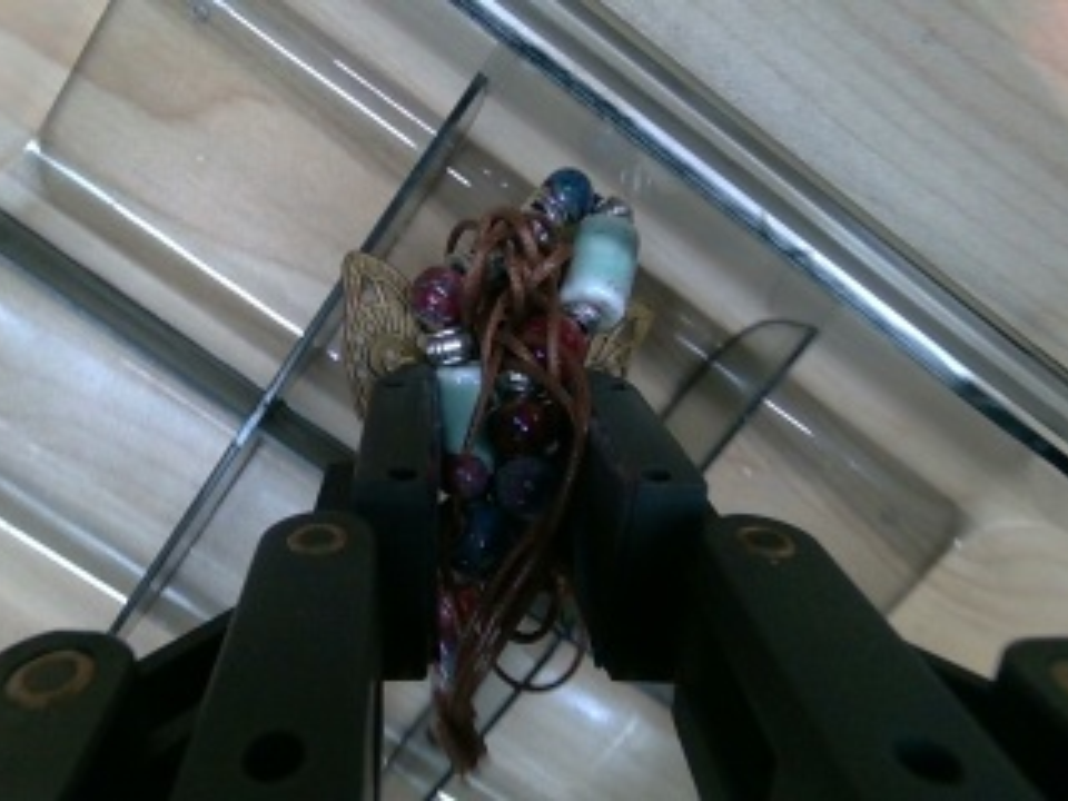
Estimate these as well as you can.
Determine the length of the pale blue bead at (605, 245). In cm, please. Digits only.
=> 1.2
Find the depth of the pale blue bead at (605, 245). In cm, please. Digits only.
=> 8.9
